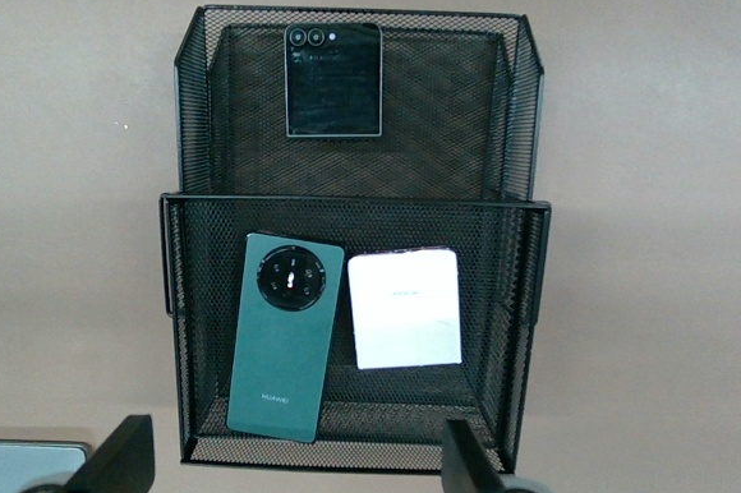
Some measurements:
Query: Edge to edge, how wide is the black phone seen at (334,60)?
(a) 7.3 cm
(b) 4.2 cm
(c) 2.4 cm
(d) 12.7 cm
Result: (a) 7.3 cm
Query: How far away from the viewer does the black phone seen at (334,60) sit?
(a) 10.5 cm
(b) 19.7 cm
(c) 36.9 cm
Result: (c) 36.9 cm
